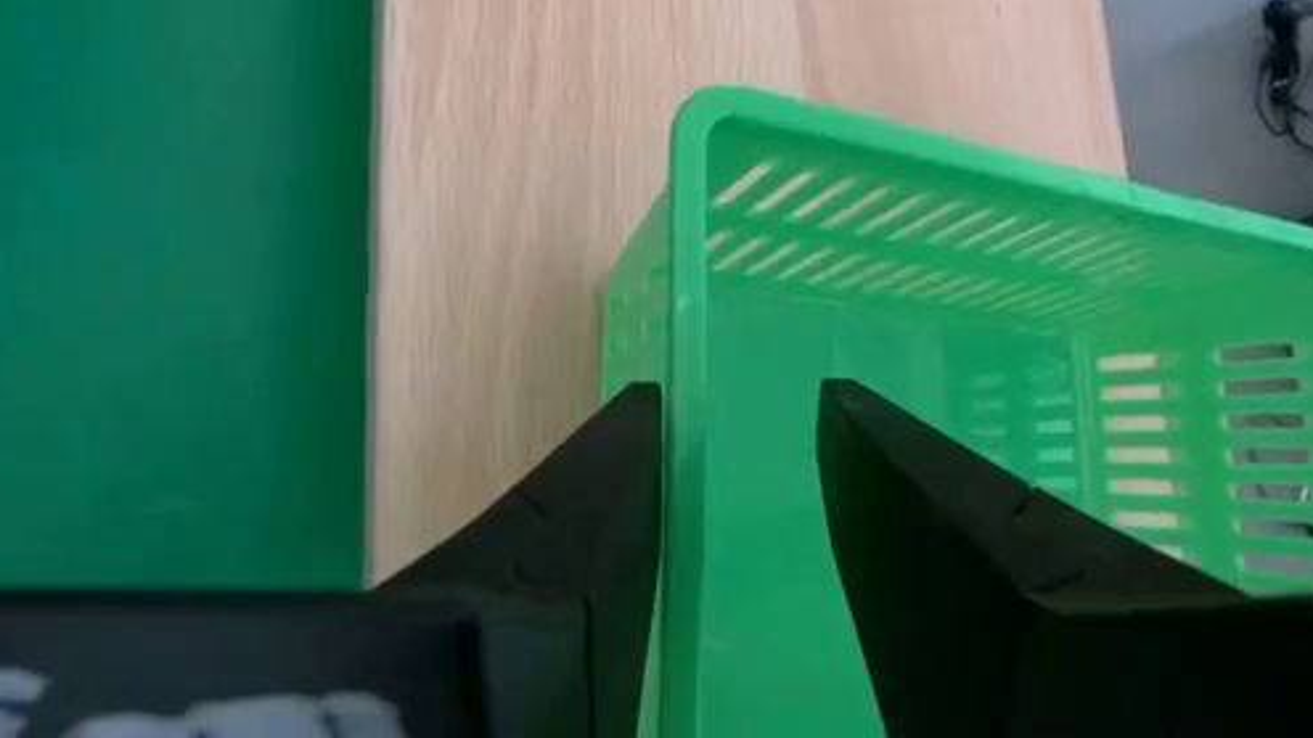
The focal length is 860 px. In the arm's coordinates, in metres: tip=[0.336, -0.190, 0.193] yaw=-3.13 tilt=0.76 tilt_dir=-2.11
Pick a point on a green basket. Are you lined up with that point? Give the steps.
Green basket: at (1118, 329)
Going straight down, the gripper lands at: (608, 439)
Gap right in the image: about 0.111 m
Gap up in the image: about 0.027 m
Image right, in the arm's axes = (cos(yaw), sin(yaw)) = (cos(-3.13), sin(-3.13)) = (-1.000, -0.012)
Image up, in the arm's axes = (-sin(yaw), cos(yaw)) = (0.012, -1.000)
Move = gap right * image right + gap up * image up = 0.111 * (-1.000, -0.012) + 0.027 * (0.012, -1.000) = (-0.111, -0.028) m
New position = tip + move = (0.336, -0.190) + (-0.111, -0.028) = (0.225, -0.218) m
Length of the move = sqrt((-0.111)^2 + (-0.028)^2) = 0.114 m
Lined up (within 0.02 m)? 0.114 >= 0.02, so no
